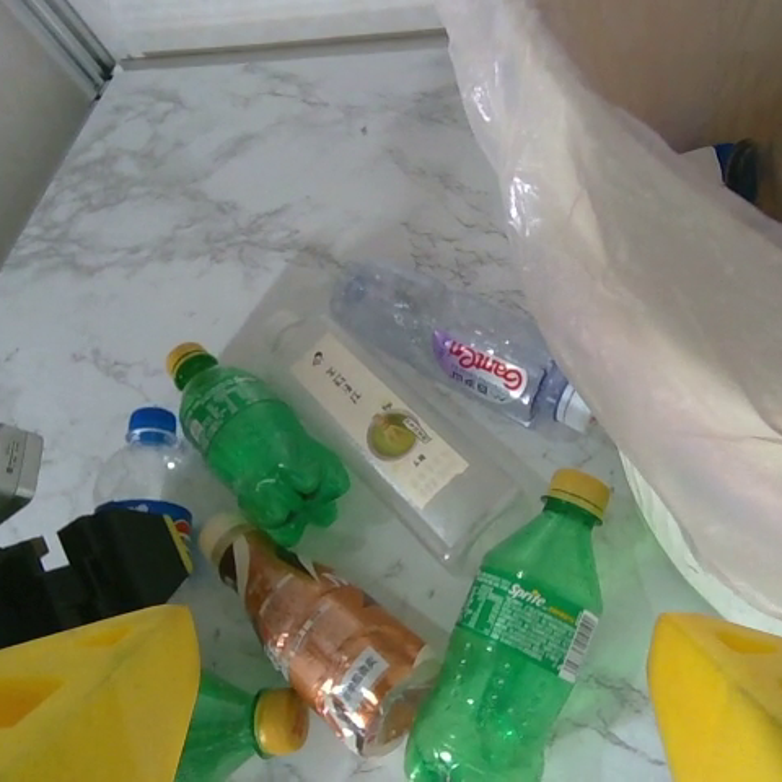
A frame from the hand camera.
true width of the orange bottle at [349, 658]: 5.4 centimetres
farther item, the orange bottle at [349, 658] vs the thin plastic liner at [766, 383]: the orange bottle
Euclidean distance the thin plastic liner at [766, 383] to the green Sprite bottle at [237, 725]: 32.7 centimetres
